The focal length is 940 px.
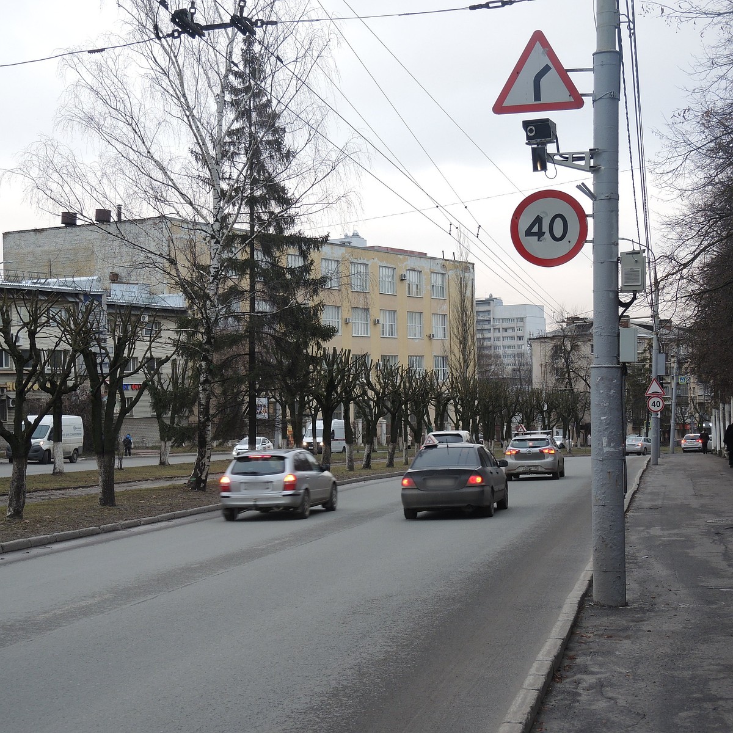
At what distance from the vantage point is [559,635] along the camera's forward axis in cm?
691

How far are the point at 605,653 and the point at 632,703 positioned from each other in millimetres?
1183

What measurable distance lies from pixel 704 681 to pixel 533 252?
12.9 ft

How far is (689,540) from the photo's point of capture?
1308 cm

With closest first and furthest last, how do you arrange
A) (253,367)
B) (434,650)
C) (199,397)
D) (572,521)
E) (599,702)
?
(599,702) < (434,650) < (572,521) < (199,397) < (253,367)

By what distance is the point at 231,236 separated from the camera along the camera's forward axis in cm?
2836

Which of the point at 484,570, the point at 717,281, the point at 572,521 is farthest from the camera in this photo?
the point at 717,281

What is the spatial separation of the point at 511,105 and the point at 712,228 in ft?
38.1

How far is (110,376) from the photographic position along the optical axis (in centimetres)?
2109

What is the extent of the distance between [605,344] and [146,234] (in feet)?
60.8

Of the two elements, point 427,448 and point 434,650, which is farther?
point 427,448

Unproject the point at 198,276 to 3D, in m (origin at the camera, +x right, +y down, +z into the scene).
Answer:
(-4.68, -2.50, 26.19)

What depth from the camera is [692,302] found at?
835 inches

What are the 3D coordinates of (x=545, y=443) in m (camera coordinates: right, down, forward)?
(6.14, 2.63, 32.28)

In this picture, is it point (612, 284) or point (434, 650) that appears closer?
point (434, 650)

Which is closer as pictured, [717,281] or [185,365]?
[717,281]

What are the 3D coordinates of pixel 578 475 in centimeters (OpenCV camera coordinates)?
(778, 401, 3462)

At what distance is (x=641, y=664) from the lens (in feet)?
20.5

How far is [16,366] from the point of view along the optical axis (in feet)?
59.7

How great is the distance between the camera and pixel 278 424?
132ft

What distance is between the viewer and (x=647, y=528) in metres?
14.8

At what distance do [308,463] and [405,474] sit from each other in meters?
2.79

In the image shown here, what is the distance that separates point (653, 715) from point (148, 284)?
75.4ft
